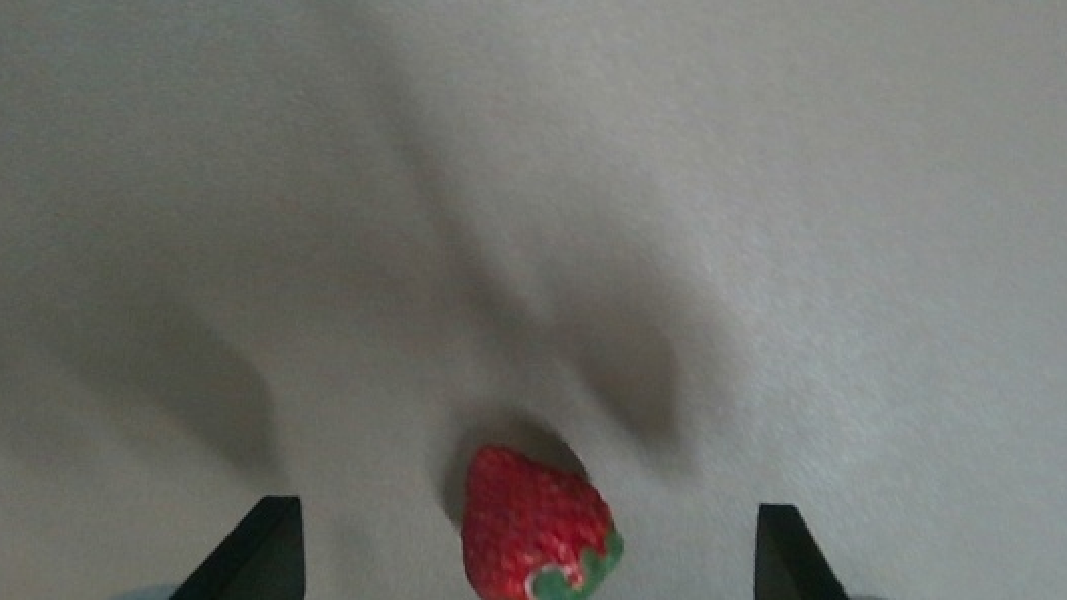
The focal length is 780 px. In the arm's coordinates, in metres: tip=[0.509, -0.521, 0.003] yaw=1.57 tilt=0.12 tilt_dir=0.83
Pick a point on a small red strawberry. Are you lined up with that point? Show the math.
Small red strawberry: at (536, 540)
Going straight down, the gripper lands at: (531, 549)
Error right in the picture ≈ 0.001 m
Error up in the picture ≈ 0.007 m
Picture right, in the arm's axes = (cos(yaw), sin(yaw)) = (cos(1.57), sin(1.57)) = (0.001, 1.000)
Picture up, in the arm's axes = (-sin(yaw), cos(yaw)) = (-1.000, 0.001)
Move = error right * picture right + error up * picture up = 0.001 * (0.001, 1.000) + 0.007 * (-1.000, 0.001) = (-0.007, 0.001) m
Target = tip + move = (0.509, -0.521) + (-0.007, 0.001) = (0.502, -0.520) m
Length of the move = sqrt((-0.007)^2 + 0.001^2) = 0.007 m
Lined up (within 0.02 m)? 0.007 < 0.02, so yes
